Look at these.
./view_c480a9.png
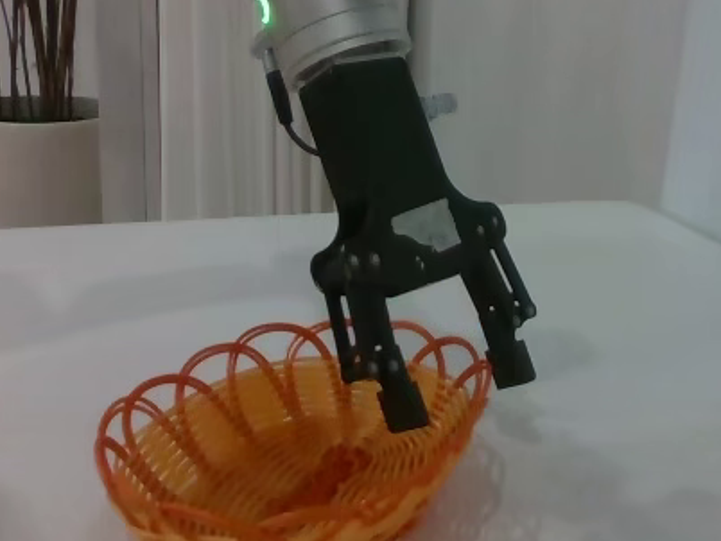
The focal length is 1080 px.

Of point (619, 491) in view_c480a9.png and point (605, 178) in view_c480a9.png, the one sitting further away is point (605, 178) in view_c480a9.png.
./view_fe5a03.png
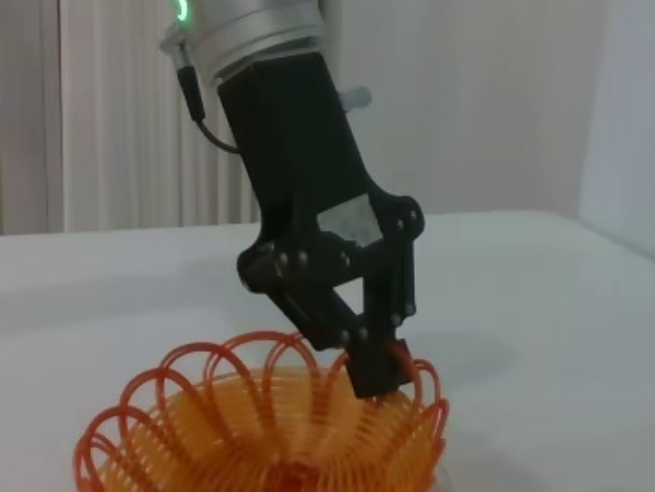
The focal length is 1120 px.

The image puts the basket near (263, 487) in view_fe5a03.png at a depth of 16.1 inches.
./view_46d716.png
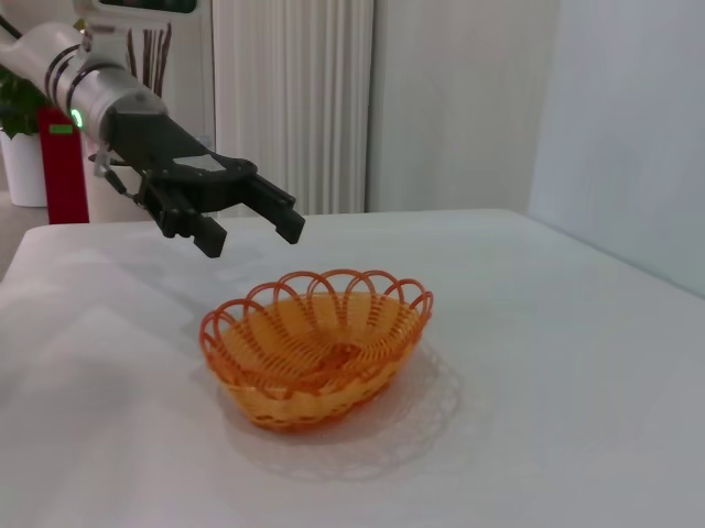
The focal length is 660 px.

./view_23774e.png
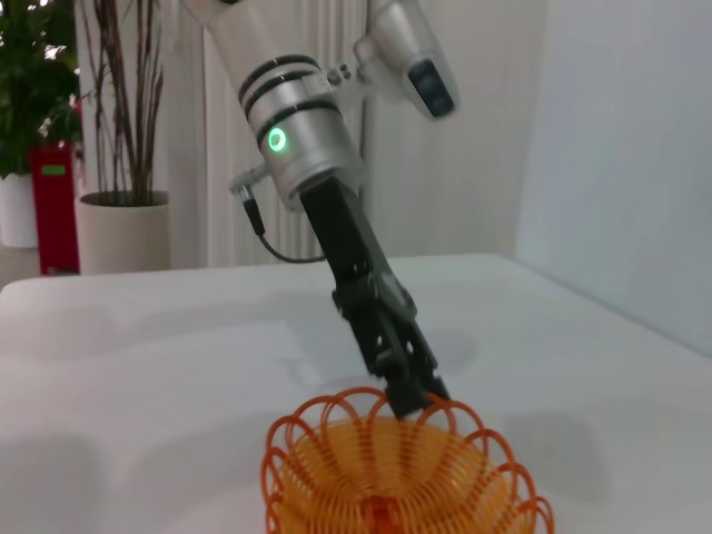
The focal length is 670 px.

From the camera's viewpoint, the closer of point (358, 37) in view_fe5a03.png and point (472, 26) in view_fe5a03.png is point (472, 26) in view_fe5a03.png.
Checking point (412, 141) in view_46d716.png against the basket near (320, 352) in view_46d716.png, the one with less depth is the basket near (320, 352) in view_46d716.png.
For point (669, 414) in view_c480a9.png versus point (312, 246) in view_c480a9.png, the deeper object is point (312, 246) in view_c480a9.png.
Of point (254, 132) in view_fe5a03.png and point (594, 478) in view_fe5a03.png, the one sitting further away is point (594, 478) in view_fe5a03.png.
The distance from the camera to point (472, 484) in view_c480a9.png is 17.3 inches.
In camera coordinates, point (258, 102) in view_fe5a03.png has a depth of 14.9 inches.
